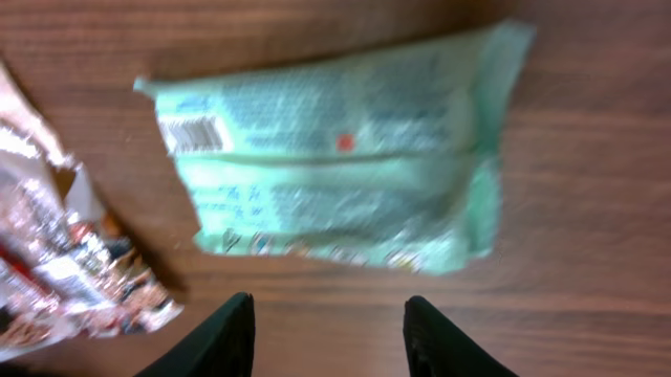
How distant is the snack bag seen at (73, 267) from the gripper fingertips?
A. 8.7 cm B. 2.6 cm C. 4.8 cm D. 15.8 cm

D

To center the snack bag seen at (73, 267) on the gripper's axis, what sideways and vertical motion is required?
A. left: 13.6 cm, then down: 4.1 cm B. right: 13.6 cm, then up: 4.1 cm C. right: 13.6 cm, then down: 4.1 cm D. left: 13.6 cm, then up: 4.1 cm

A

